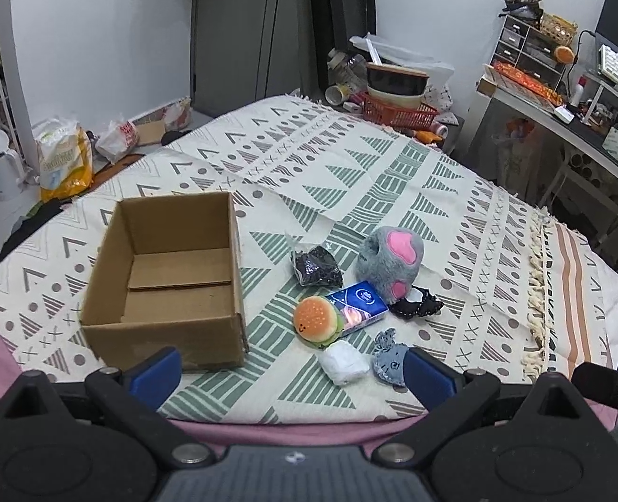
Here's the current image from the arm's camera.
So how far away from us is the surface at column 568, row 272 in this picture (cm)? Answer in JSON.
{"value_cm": 55}
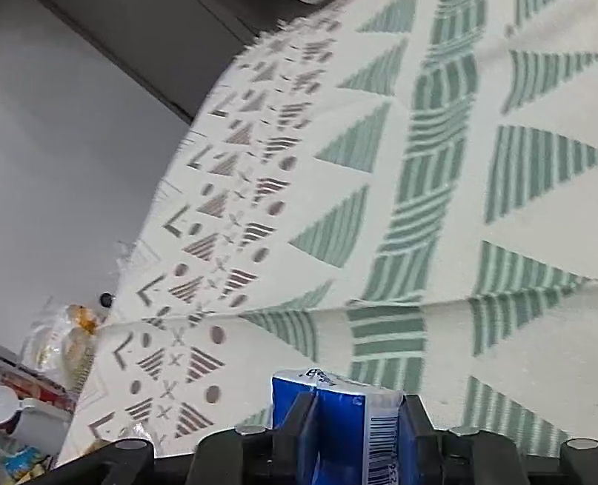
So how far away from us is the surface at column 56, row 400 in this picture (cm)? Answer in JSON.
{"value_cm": 145}
